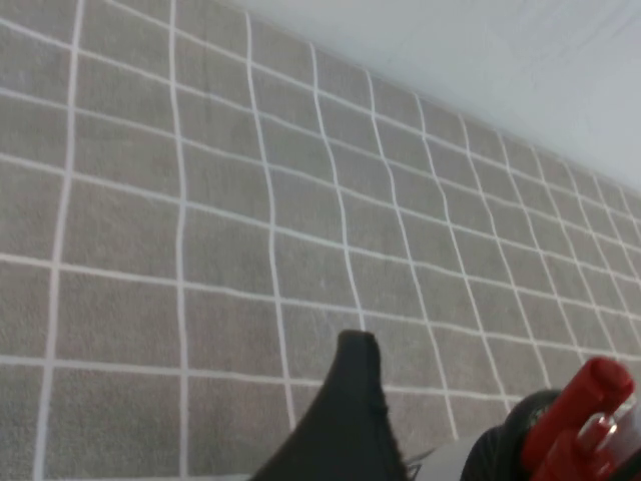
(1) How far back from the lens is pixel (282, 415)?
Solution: I'd say 25.4 centimeters.
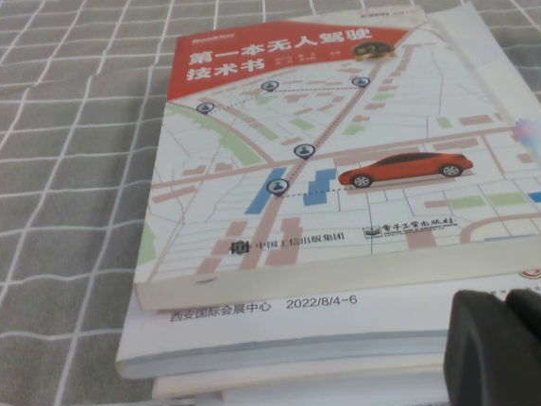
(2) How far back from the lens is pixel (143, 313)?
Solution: I'd say 23.5 centimeters.
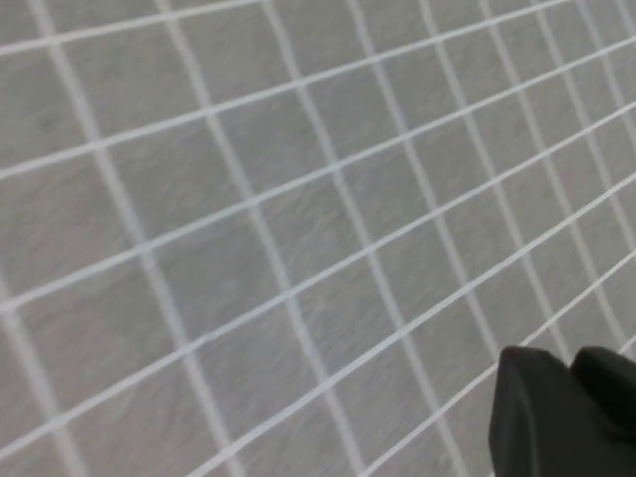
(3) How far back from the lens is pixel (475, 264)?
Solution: I'd say 33.1 centimeters.
